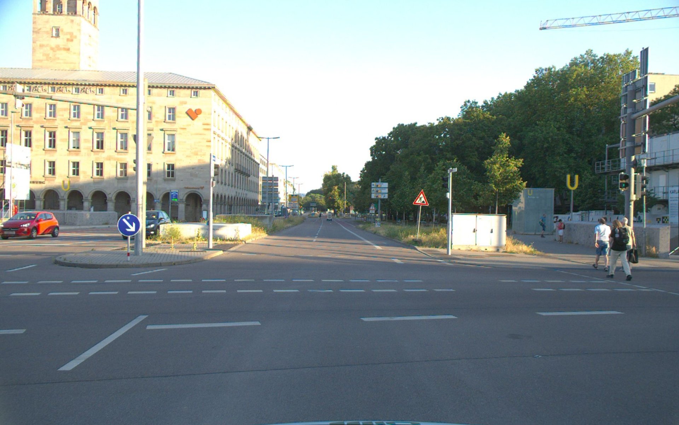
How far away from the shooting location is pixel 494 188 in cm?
3162

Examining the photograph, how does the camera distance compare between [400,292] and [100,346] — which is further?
[400,292]

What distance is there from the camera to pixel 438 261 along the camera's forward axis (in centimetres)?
2232

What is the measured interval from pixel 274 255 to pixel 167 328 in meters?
13.8

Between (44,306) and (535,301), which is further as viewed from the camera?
(535,301)

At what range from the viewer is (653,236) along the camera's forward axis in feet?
93.6

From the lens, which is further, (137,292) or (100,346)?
(137,292)

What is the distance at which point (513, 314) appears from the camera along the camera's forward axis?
9431 mm

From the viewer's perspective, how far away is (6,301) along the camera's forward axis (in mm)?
10365

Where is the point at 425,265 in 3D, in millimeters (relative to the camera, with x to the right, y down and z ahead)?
(2891, 1912, 20370)

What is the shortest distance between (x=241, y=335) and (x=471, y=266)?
14769 millimetres

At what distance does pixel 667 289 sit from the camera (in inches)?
552

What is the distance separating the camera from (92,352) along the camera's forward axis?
6.51m

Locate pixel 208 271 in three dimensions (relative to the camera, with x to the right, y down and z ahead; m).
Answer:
(-3.84, 1.67, 16.01)

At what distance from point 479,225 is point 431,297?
17.5 m

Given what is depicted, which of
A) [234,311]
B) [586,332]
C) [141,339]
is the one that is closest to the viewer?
[141,339]

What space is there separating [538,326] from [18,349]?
684cm

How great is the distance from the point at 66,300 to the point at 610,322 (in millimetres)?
9208

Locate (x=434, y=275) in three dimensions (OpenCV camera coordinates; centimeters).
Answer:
(261, 183, 1662)

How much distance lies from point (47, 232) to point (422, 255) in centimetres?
2185

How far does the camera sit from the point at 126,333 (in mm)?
7634

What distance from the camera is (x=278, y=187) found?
210 ft

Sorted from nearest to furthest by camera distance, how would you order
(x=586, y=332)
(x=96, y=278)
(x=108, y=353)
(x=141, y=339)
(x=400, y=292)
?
(x=108, y=353), (x=141, y=339), (x=586, y=332), (x=400, y=292), (x=96, y=278)
